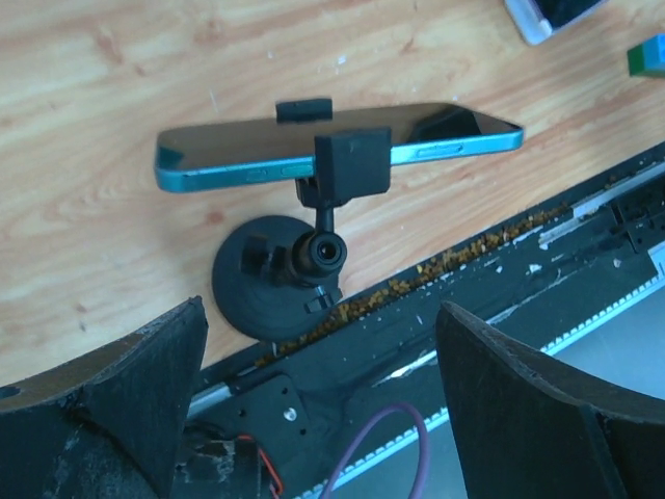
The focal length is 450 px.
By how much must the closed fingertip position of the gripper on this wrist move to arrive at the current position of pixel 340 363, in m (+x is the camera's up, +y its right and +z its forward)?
(-0.087, 0.011, 0.267)

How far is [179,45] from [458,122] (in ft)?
0.995

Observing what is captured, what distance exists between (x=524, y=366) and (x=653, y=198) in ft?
1.825

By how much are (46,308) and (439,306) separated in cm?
34.9

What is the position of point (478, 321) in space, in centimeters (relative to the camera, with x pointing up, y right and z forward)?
(-1.9, 3.9, 12.0)

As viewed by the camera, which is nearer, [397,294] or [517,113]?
[397,294]

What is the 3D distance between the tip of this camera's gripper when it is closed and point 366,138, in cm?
5.9

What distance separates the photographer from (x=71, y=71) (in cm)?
37.1

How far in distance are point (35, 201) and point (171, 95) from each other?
14.3 centimetres

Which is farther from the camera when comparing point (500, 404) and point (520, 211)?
point (520, 211)

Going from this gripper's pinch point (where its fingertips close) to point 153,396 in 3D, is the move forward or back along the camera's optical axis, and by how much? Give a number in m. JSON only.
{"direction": "back", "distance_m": 0.049}

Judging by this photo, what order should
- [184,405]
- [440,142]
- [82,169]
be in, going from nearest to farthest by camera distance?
[184,405]
[440,142]
[82,169]

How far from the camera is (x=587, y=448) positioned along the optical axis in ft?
0.210

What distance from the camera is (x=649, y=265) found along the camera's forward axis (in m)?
0.522

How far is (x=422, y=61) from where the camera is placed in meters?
0.464

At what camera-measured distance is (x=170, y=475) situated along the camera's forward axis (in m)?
0.115

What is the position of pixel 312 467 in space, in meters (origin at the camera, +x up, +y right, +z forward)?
(-0.195, -0.018, 0.398)

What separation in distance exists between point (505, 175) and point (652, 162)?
0.699ft

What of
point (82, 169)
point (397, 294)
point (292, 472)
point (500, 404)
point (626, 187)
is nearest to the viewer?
point (500, 404)

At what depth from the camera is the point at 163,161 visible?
0.155 meters

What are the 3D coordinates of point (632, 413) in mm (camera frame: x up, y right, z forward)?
(-23, 41, 62)

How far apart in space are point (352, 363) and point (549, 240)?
25.6 cm

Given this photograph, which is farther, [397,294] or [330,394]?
[397,294]

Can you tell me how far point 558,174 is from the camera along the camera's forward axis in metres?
0.501

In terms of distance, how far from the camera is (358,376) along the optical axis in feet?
1.376

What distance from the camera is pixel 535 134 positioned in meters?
0.497

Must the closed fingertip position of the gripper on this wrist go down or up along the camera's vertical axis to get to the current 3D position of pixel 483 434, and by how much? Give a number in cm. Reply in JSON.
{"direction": "down", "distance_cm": 2.4}
